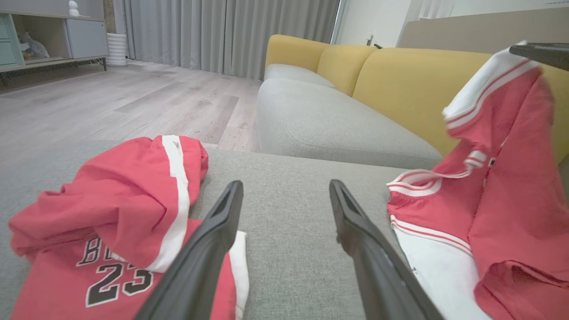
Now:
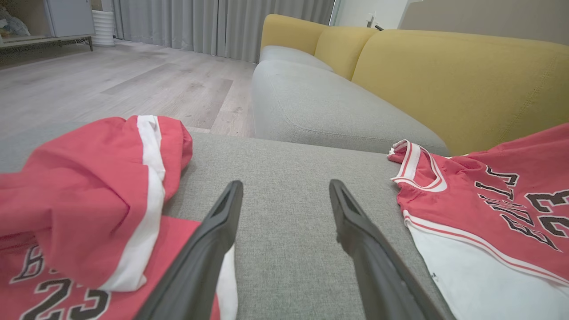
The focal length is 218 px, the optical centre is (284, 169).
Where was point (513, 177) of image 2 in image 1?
hidden
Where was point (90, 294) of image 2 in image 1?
[137, 274]
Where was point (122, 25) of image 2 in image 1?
[134, 46]
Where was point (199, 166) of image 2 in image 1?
[213, 178]
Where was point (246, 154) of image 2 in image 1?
[253, 168]
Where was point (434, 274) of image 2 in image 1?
[414, 268]
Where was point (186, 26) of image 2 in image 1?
[194, 46]
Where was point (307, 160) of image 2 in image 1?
[308, 172]
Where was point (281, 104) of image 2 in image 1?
[284, 121]
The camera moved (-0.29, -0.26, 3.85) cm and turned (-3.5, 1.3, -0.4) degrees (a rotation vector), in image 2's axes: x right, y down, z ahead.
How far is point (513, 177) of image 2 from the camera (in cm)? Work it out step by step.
Match in image 1: hidden, so can't triangulate
Estimated depth: about 30.9 cm
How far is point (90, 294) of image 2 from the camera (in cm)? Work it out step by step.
Match in image 1: (137, 274)
Lens distortion: too large to triangulate
Estimated depth: about 10.2 cm
